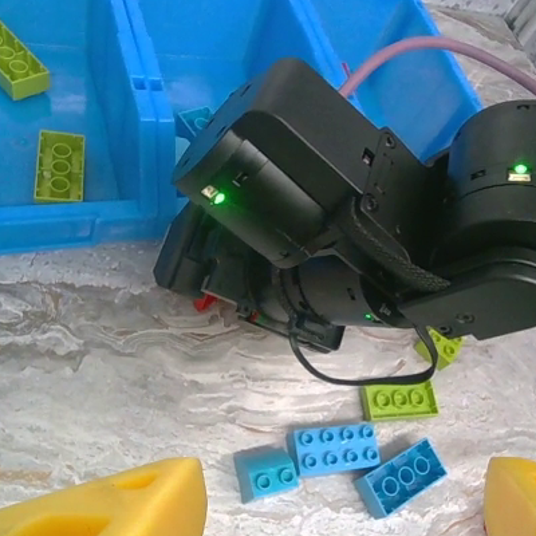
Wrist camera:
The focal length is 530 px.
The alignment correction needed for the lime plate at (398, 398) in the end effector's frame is 0.045m to the right and 0.194m down.
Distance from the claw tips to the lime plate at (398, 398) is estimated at 0.344m.
